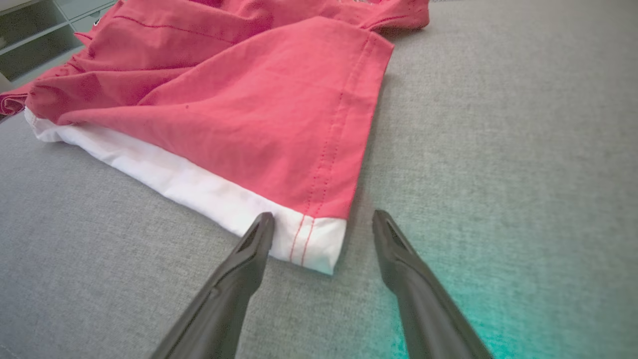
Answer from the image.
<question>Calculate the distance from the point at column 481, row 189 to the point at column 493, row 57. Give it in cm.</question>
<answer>11.5</answer>
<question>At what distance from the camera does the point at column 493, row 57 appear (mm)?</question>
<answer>160</answer>
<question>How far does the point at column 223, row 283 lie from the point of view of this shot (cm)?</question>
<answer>7.3</answer>
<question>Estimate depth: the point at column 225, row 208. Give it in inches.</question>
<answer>4.7</answer>
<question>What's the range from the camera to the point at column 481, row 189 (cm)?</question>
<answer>10.5</answer>
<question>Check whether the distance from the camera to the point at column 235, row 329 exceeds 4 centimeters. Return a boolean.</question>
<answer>true</answer>
